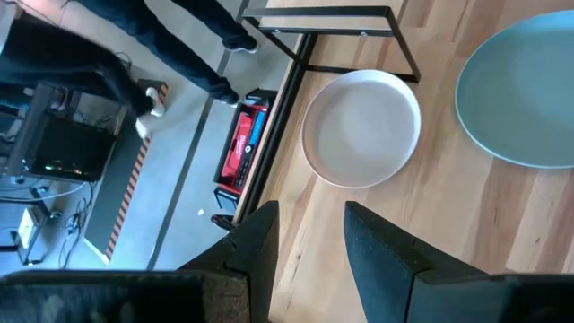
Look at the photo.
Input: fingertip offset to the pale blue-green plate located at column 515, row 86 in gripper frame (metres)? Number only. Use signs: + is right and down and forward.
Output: (0.270, -0.024, 0.273)
